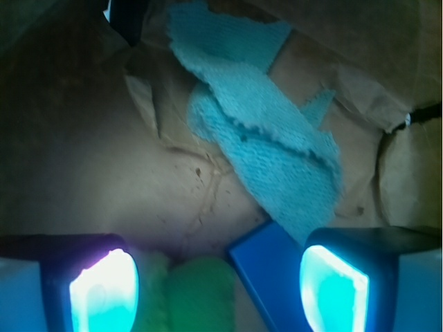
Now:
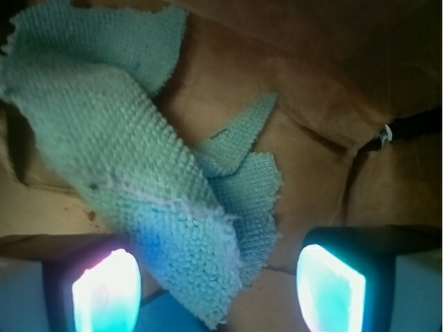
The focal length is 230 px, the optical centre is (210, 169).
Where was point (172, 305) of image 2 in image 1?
[276, 237]
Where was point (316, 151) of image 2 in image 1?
[357, 131]
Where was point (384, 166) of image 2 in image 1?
[406, 140]
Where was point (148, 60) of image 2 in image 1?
[251, 57]
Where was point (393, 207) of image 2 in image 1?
[411, 166]
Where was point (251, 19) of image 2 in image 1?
[332, 38]
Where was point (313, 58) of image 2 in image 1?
[366, 67]
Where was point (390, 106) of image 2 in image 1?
[412, 102]
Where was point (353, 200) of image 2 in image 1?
[384, 164]
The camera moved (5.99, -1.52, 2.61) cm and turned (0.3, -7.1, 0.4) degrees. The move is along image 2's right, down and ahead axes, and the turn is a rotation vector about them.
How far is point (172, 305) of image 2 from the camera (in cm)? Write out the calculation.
Same point in image 1: (276, 237)
Lens distortion: small
Without the rotation = (276, 237) rotated by (-0.3, 7.1, -0.4) degrees = (309, 241)
Disparity in x = 309 - 172 = 137 px
Pixels from centre = 309 - 210 = 99 px
Depth = (focal length * move right - pixels from centre * move ahead) / disparity = (230 * 5.99 - 99 * 2.61) / 137 = (1377.7 - 258.39) / 137 = 1119.31 / 137 = 8.2 cm
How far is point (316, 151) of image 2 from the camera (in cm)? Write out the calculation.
Same point in image 1: (357, 131)
Lens distortion: too large to triangulate
Depth by eye ~ 9.7 cm
